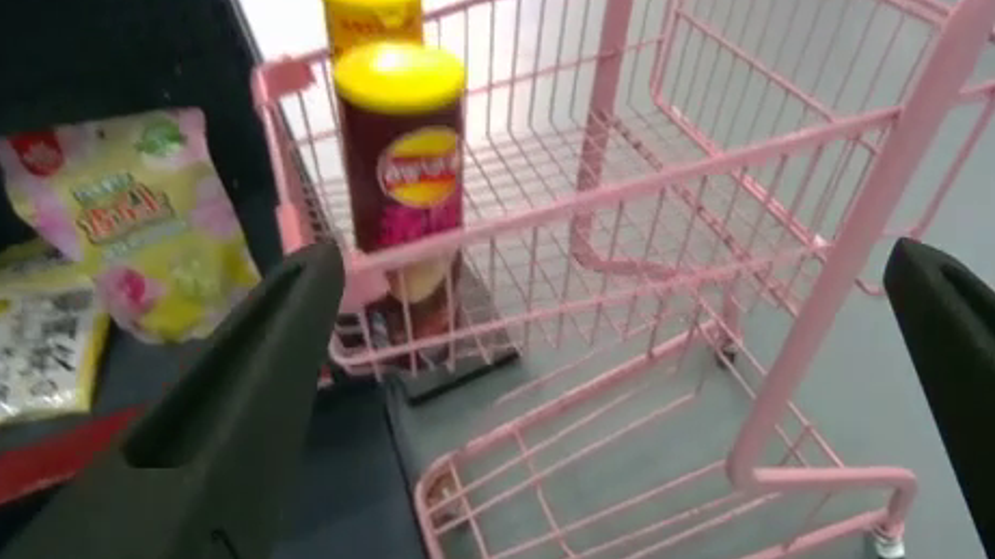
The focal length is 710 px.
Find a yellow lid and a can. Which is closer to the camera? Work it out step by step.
Yellow lid: pixel (398, 78), depth ≈ 35.6 cm
Can: pixel (374, 3), depth ≈ 45.9 cm
Comparison: 35.6 < 45.9
Answer: yellow lid
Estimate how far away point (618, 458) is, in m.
1.109
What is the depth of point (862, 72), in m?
1.977
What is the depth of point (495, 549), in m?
1.008
